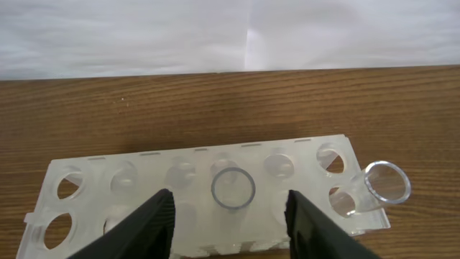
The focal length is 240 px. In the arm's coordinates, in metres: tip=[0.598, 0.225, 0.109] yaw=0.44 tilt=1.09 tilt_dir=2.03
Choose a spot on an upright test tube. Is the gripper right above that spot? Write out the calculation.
Upright test tube: at (233, 188)
Spot straight below the gripper: (231, 222)
Gap right in the image ≈ 0.002 m
Gap up in the image ≈ 0.018 m
Image right, in the arm's axes = (cos(yaw), sin(yaw)) = (cos(0.44), sin(0.44)) = (0.905, 0.426)
Image up, in the arm's axes = (-sin(yaw), cos(yaw)) = (-0.426, 0.905)
Move = gap right × image right + gap up × image up = 0.002 × (0.905, 0.426) + 0.018 × (-0.426, 0.905) = (-0.006, 0.017) m
New position = tip + move = (0.598, 0.225) + (-0.006, 0.017) = (0.592, 0.242) m
Length of the move = √((-0.006)² + 0.017²) = 0.018 m
Lined up (within 0.02 m)? 0.018 < 0.02, so yes
